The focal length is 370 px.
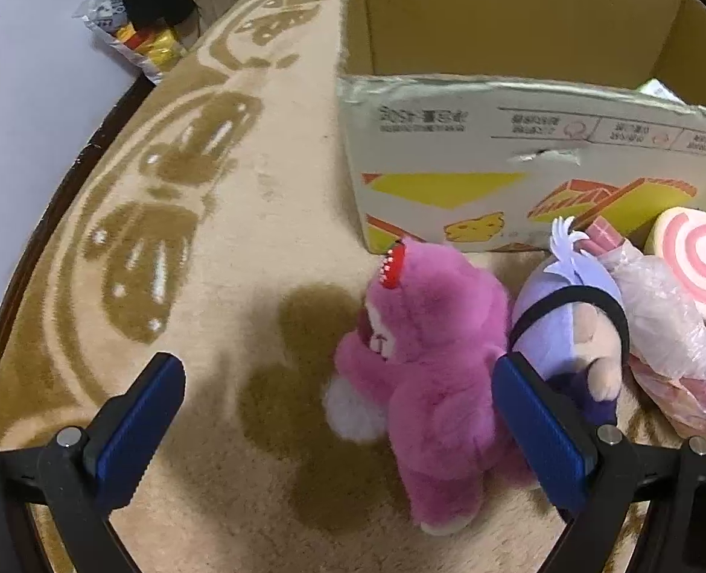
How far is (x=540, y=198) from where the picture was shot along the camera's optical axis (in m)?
0.134

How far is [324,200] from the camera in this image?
20.5 cm

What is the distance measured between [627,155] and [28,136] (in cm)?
114.2

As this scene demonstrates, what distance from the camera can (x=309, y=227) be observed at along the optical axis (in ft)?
0.650

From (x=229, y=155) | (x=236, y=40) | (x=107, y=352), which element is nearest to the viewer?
(x=107, y=352)

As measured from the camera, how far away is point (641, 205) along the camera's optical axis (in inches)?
5.18

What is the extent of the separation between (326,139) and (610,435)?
0.218 metres

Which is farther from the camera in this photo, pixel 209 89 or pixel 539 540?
pixel 209 89

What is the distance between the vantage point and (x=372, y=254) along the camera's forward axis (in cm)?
18.9

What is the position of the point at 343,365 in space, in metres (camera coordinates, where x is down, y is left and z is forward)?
(0.034, 0.004, 0.156)

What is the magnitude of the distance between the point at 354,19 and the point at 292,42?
0.204 metres

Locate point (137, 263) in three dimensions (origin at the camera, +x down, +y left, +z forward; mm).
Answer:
(-12, 137, 209)

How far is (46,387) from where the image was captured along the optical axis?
181mm

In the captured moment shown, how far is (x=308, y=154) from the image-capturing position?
221 mm

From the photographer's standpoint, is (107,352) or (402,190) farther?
(107,352)

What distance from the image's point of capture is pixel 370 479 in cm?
14.2

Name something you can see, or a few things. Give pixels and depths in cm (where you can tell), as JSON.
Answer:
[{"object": "bear toy", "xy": [428, 387], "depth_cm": 12.0}, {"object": "tan rug", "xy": [222, 242], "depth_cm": 20.1}, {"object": "cardboard box", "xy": [513, 157], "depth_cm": 11.2}, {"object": "clear bag", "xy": [670, 338]}, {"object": "purple-haired doll", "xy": [578, 313], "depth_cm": 10.7}]

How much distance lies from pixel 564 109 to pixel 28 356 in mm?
335
